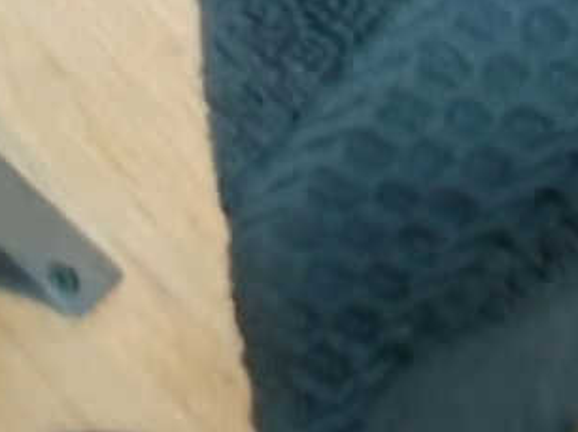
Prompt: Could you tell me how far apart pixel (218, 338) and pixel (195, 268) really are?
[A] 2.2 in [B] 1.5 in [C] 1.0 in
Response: [C] 1.0 in

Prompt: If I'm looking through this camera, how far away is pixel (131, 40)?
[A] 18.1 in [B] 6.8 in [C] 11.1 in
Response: [C] 11.1 in

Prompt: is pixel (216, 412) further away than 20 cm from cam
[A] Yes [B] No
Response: [A] Yes

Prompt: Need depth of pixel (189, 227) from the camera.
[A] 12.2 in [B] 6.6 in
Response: [A] 12.2 in

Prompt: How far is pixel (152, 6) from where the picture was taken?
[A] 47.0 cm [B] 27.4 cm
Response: [B] 27.4 cm

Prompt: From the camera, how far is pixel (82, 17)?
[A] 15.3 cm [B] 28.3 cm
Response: [B] 28.3 cm

